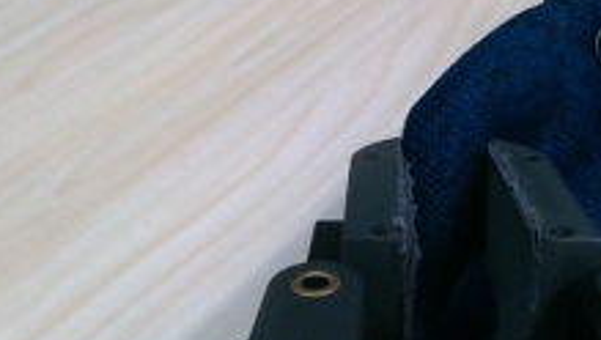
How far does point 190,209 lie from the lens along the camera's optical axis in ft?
0.826

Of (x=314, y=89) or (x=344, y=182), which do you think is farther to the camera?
(x=314, y=89)

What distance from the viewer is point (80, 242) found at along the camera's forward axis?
9.73 inches

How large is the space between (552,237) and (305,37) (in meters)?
0.257

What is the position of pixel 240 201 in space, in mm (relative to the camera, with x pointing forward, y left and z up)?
(252, 24, -13)

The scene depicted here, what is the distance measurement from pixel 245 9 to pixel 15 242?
0.162 meters

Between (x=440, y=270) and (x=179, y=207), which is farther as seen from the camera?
(x=179, y=207)

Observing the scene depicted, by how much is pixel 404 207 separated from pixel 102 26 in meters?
0.285

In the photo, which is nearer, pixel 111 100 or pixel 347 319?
pixel 347 319

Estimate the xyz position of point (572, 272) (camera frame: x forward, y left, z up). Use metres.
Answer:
(0.069, -0.033, -0.013)

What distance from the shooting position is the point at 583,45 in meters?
0.114

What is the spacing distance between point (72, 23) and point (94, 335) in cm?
18.1

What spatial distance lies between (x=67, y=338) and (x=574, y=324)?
7.71 inches

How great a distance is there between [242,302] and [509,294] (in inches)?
6.12

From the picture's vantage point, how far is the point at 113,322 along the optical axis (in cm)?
22.5

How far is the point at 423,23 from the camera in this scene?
1.024 feet

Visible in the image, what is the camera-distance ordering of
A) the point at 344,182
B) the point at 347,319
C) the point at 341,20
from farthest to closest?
the point at 341,20 → the point at 344,182 → the point at 347,319

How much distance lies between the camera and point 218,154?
0.268 meters

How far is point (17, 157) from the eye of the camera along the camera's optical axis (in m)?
0.277

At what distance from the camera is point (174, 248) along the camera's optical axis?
0.793 feet

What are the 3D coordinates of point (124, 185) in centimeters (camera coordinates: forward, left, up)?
(26.3, 7.2, -0.6)

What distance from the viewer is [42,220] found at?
0.256m

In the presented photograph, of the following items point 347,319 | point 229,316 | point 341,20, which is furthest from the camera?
point 341,20
